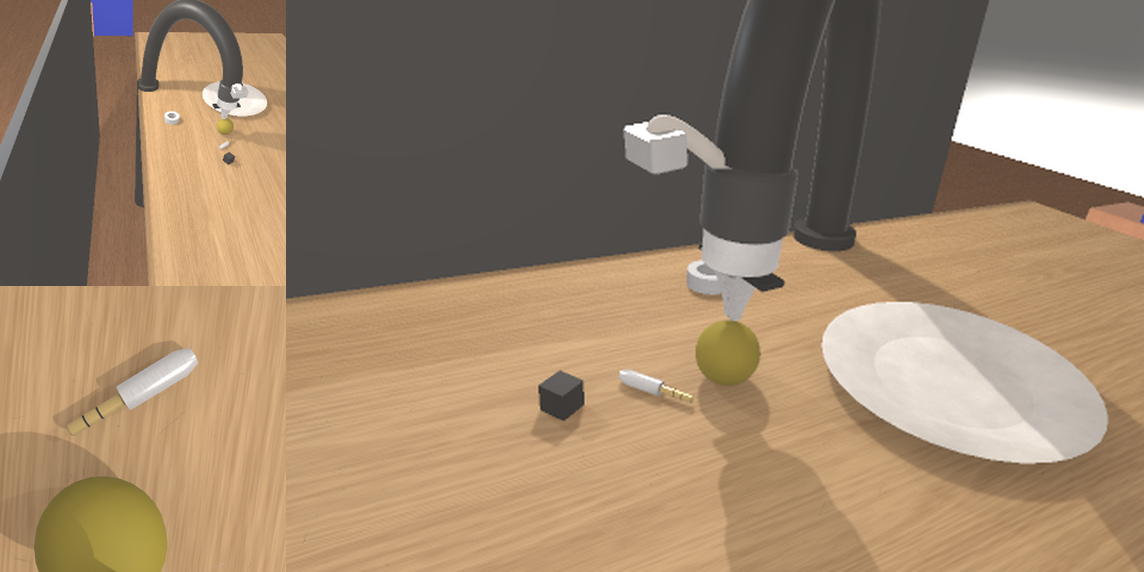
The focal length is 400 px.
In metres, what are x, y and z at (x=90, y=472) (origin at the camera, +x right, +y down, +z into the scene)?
(-0.026, 0.022, 0.198)

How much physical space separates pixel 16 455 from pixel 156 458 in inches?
2.74

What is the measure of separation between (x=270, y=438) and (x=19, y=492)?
0.419 feet

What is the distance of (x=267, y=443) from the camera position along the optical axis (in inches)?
7.76

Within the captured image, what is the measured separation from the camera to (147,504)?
16.4 cm

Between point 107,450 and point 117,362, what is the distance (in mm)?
43

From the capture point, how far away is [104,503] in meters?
0.15

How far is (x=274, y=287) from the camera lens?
0.19m

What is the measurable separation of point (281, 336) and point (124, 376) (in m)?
0.08

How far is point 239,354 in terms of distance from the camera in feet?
0.63

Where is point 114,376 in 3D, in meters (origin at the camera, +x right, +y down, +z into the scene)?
(-0.014, -0.026, 0.192)

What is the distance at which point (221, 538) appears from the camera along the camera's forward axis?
0.664 ft

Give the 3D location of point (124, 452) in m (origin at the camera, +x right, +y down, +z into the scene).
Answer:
(-0.009, 0.012, 0.197)

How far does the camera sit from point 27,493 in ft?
0.65

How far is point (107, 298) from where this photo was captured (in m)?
0.19

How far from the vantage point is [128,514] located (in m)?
0.15
